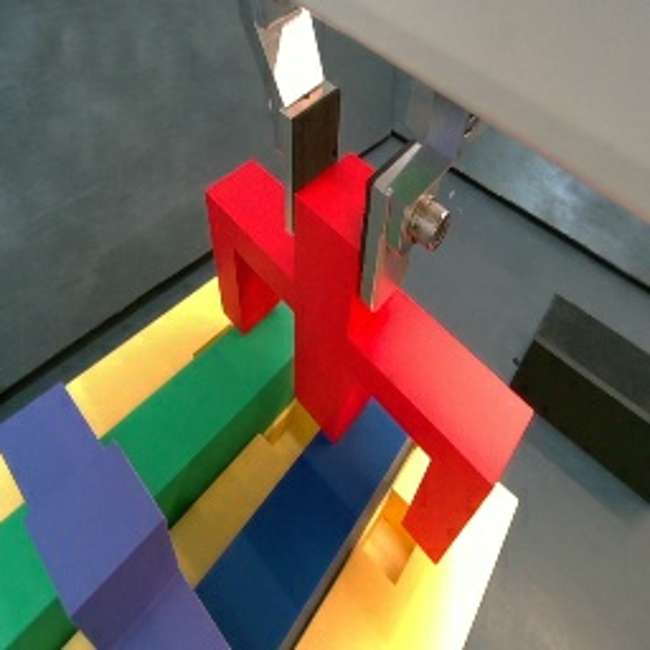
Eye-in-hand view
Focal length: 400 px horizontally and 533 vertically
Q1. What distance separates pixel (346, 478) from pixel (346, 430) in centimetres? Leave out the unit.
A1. 2.1

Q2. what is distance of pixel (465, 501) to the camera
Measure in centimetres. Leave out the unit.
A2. 14.1

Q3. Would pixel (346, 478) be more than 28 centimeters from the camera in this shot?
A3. no

